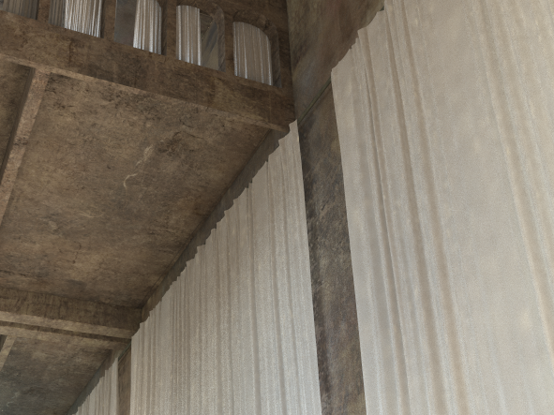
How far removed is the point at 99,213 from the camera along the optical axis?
46.9 feet

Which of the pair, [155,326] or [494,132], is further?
[155,326]

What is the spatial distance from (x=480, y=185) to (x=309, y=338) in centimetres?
327

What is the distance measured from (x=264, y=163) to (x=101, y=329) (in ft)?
22.2

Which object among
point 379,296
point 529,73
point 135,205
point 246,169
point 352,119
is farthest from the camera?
point 135,205

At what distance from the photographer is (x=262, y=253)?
11535mm

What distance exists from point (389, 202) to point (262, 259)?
126 inches

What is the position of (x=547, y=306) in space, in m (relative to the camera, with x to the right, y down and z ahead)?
(2.04, 0.75, 6.25)

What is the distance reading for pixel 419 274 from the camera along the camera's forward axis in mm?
7858

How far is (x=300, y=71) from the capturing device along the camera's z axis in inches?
475

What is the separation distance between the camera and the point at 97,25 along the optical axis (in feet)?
38.1

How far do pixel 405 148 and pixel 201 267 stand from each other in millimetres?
6035

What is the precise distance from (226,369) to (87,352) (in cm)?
835

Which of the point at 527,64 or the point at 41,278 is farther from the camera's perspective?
the point at 41,278

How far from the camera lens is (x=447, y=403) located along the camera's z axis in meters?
7.19

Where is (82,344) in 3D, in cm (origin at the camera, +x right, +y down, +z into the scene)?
(-424, 297, 1758)

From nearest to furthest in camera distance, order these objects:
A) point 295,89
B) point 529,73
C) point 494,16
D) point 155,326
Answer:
point 529,73, point 494,16, point 295,89, point 155,326

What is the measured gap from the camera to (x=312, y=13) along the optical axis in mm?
12086

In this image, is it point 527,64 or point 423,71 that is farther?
point 423,71

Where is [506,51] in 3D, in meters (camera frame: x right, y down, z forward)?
(2.00, -1.36, 7.43)

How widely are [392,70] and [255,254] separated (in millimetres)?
3700

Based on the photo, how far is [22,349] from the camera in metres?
19.0

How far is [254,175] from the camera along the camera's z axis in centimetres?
1292
